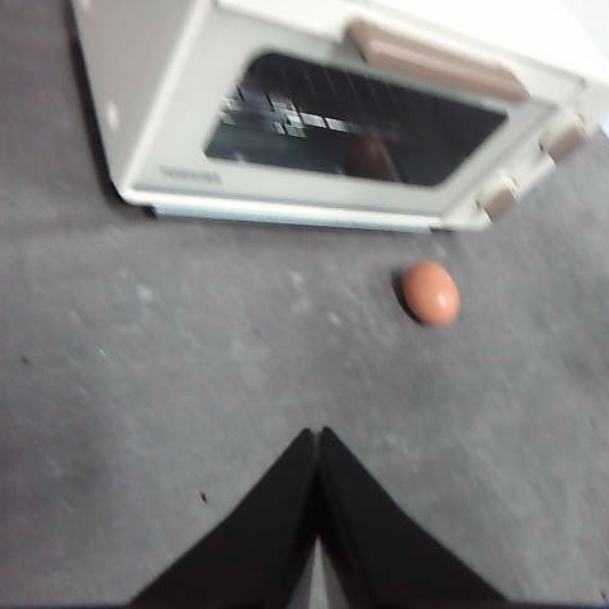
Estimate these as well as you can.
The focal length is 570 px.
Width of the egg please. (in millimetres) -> About 48 mm across.
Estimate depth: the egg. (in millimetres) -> Its depth is about 492 mm.
